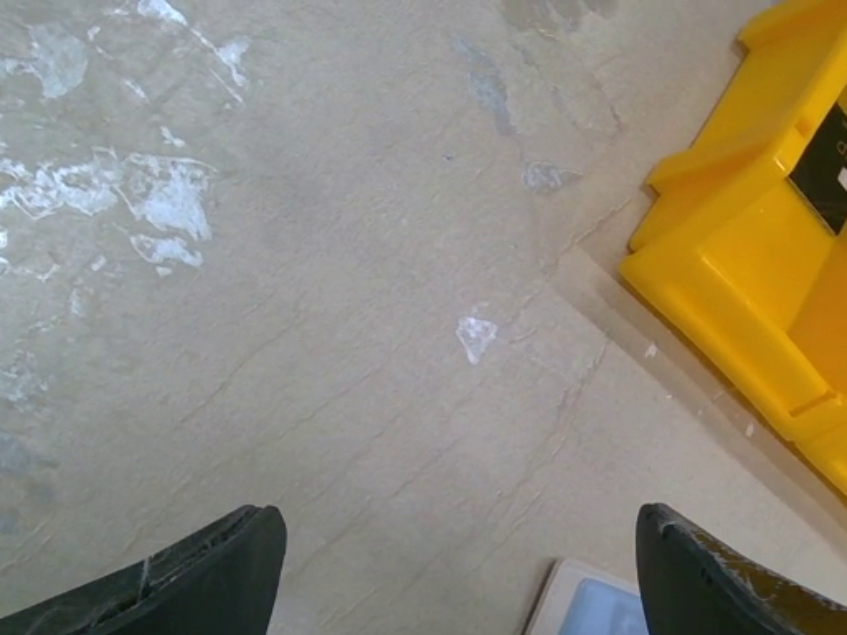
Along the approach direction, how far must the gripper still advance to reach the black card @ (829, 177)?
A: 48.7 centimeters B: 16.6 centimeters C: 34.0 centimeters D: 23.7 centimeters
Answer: D
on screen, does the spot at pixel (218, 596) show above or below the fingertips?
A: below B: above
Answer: A
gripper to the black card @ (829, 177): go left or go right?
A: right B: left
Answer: A
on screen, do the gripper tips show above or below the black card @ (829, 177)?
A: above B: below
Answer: B
